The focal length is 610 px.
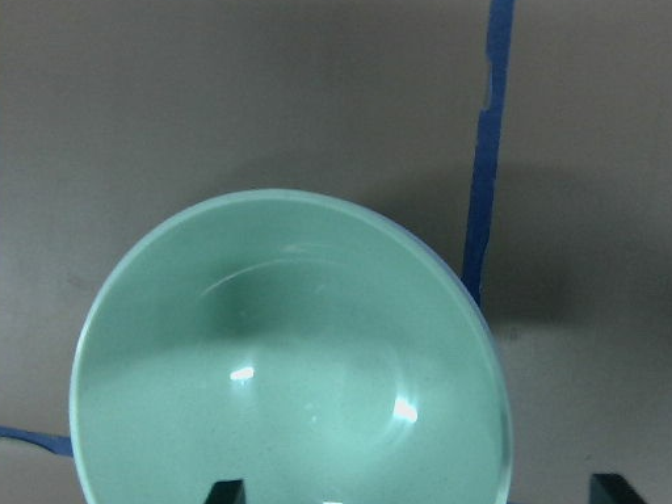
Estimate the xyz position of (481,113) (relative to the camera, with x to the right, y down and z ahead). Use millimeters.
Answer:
(63, -60, 261)

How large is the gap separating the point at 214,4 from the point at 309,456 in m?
0.21

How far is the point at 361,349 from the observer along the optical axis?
10.35 inches

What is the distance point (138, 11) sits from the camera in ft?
0.95

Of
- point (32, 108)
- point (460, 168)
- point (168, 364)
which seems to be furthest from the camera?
point (32, 108)

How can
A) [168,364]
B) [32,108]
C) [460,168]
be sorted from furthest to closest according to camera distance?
1. [32,108]
2. [460,168]
3. [168,364]

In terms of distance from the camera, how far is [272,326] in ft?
0.85

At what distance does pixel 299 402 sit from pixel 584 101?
6.91 inches

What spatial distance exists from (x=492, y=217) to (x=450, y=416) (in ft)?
0.29

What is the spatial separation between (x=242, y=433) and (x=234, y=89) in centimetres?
15.4

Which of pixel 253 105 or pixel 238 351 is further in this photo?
pixel 253 105

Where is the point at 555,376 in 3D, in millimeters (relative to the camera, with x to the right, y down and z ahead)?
(97, 54, 260)

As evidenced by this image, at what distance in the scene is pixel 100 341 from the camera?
21.3 centimetres

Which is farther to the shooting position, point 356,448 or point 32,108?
point 32,108

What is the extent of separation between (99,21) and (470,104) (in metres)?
0.18

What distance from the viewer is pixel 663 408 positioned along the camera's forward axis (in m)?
0.25

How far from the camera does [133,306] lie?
0.717 ft

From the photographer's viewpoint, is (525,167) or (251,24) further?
(251,24)

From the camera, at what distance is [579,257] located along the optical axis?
0.838 ft

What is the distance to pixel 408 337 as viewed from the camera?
25.5cm

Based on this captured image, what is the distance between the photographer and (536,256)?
0.849 feet

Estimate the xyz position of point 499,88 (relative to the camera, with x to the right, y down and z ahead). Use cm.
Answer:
(7.0, -7.0, 26.0)

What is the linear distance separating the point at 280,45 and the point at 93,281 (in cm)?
14.4
